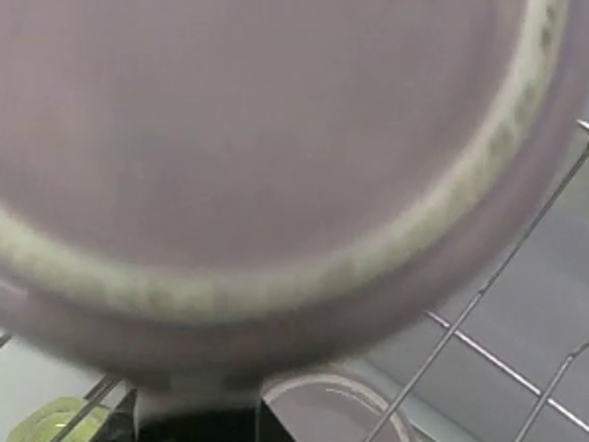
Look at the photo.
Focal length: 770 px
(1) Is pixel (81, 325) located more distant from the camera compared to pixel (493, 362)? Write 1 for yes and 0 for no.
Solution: 0
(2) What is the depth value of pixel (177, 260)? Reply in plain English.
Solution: Maybe 6.6 cm.
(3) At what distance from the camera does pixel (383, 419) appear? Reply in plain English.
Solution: I'd say 39.7 cm.
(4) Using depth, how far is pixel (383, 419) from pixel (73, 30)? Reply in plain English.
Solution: Best guess: 35.7 cm.
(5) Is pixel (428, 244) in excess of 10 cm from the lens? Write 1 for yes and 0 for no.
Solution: 0
